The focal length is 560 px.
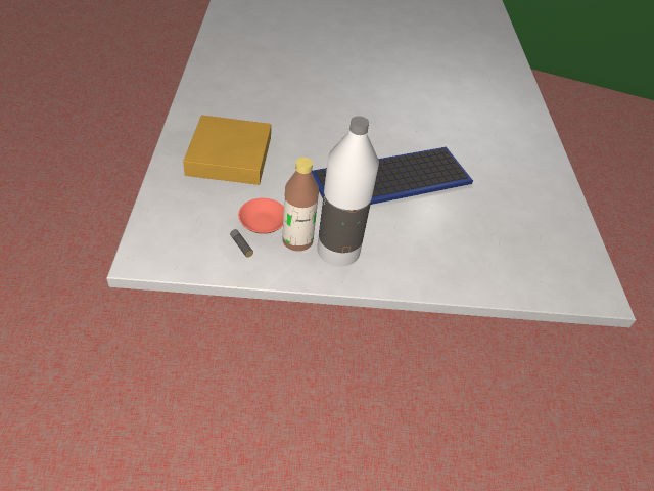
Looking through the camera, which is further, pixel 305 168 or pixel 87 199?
pixel 87 199

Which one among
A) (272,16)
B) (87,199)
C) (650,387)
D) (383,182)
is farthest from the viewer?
(87,199)

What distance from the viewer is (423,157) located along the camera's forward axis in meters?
1.341

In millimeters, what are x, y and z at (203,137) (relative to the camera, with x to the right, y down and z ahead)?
(-278, -243, 1267)

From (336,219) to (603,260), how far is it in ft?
1.962

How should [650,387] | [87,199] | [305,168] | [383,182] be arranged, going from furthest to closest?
[87,199] → [650,387] → [383,182] → [305,168]

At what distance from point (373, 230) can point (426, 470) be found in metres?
0.869

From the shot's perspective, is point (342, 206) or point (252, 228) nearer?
point (342, 206)

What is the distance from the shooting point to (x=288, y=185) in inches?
40.34

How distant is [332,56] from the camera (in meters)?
1.645

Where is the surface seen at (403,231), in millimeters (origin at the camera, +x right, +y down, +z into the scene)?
(161, -29, 1187)

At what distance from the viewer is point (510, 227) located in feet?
4.027

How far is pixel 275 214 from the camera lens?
1176mm

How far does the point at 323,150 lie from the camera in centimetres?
134.5

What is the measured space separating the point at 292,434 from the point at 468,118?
3.439 feet

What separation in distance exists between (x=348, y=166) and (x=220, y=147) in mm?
429

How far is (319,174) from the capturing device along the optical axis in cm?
126.0

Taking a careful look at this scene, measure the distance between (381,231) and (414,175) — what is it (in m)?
0.191

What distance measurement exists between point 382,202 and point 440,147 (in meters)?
0.251

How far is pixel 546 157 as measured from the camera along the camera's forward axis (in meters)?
1.414

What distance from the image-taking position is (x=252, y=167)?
1215mm

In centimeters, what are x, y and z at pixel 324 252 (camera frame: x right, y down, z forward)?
(-0.5, 1.3, 109.4)

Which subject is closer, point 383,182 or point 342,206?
point 342,206
